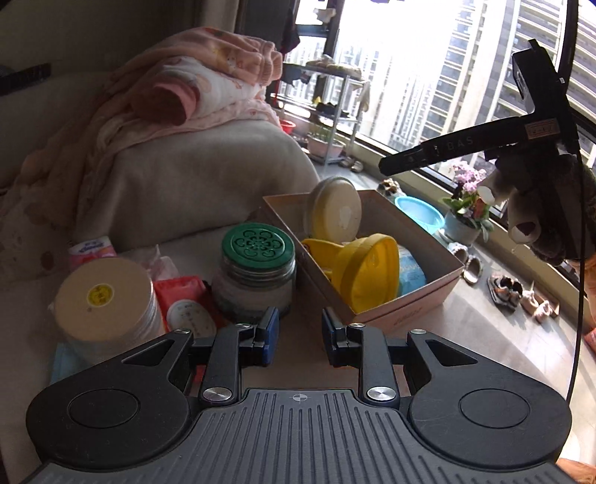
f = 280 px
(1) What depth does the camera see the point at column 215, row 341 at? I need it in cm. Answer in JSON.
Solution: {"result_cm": 8.6}
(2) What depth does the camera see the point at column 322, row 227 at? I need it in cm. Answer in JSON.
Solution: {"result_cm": 33.6}
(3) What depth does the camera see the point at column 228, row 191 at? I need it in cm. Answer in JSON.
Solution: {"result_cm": 34.3}
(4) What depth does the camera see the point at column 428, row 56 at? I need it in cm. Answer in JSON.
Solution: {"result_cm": 167.2}
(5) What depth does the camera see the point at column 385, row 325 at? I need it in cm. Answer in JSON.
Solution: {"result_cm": 26.2}
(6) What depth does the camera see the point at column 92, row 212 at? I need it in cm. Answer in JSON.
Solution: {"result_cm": 24.3}
